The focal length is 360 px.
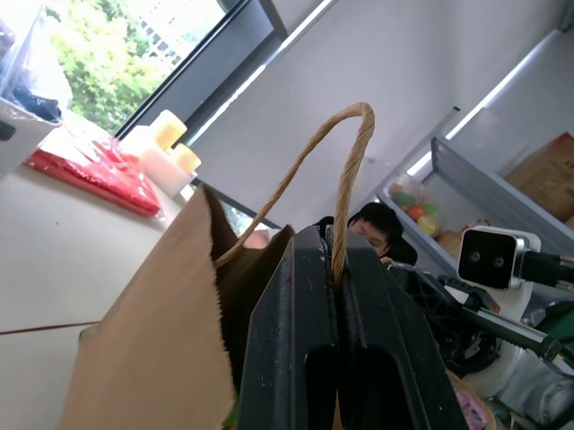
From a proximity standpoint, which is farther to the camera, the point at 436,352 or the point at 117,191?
the point at 117,191

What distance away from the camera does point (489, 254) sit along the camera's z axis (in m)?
0.257

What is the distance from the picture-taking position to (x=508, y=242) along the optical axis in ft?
0.819

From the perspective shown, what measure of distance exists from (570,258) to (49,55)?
52.7 centimetres

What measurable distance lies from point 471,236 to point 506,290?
0.150ft

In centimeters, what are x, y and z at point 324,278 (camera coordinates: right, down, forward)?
(0.7, 1.2, 6.8)

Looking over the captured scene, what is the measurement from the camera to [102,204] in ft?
1.600

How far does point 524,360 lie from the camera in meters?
0.276

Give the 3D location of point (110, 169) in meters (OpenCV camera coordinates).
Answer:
(-0.263, -0.068, 0.522)

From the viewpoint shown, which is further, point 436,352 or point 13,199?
point 13,199

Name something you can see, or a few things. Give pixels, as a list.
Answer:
- paper bag [152, 357]

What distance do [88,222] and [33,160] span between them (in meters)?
0.093

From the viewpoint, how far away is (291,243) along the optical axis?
0.267ft

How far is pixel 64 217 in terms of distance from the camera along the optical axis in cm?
39.8

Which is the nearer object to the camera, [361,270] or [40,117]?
[361,270]

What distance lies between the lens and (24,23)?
349mm

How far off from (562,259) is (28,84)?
474 mm

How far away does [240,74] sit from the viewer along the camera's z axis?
1.067m
